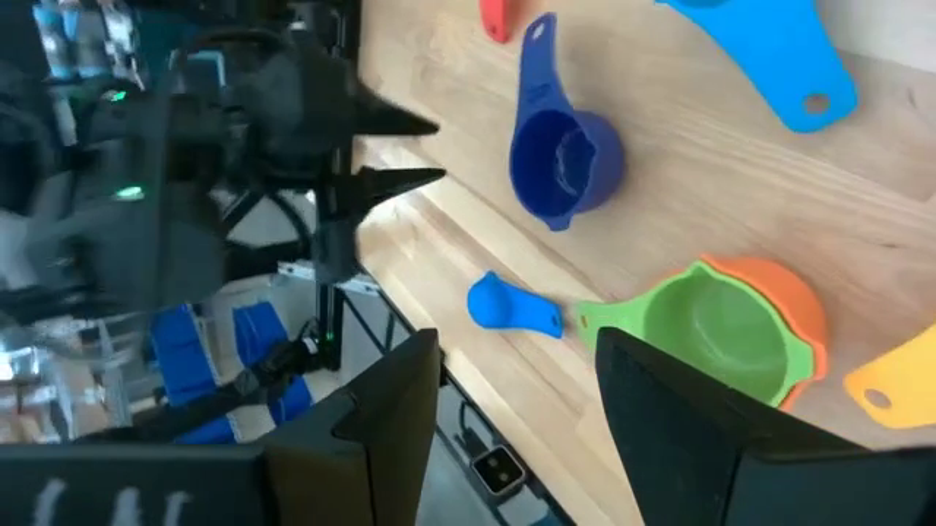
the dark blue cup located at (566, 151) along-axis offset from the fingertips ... 0.26 m.
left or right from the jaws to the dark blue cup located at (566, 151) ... Right.
